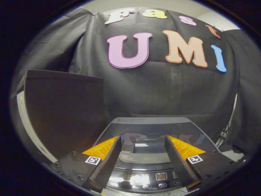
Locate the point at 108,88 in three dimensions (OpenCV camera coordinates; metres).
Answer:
(-0.136, -0.070, 0.542)

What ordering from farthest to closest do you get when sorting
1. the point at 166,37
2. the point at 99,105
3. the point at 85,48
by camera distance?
the point at 85,48
the point at 166,37
the point at 99,105

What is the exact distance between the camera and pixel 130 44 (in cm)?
49.1

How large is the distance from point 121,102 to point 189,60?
0.536 meters

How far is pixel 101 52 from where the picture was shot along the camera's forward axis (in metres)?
0.533

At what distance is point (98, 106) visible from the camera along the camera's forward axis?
1.129ft

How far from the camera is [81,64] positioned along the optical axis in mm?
561

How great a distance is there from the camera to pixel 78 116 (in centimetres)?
22.2

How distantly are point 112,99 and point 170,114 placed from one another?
1.250 ft

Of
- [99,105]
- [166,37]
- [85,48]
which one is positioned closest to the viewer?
[99,105]

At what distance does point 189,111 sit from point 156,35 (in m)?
0.645

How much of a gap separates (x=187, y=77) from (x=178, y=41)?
31.0cm

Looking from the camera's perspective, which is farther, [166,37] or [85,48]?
[85,48]

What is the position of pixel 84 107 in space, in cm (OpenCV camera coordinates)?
(-14.5, 3.3, 25.5)

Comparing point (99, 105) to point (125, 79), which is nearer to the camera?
point (99, 105)

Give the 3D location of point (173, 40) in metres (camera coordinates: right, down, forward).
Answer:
(0.263, -0.458, 0.437)

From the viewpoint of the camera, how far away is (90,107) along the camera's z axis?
288mm

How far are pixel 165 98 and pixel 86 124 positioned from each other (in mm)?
433

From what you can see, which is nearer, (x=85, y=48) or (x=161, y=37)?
(x=161, y=37)

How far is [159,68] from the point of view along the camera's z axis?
478 millimetres

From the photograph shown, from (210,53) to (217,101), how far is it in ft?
1.458

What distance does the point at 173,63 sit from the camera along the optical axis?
0.462 m

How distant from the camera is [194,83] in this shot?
17.99 inches
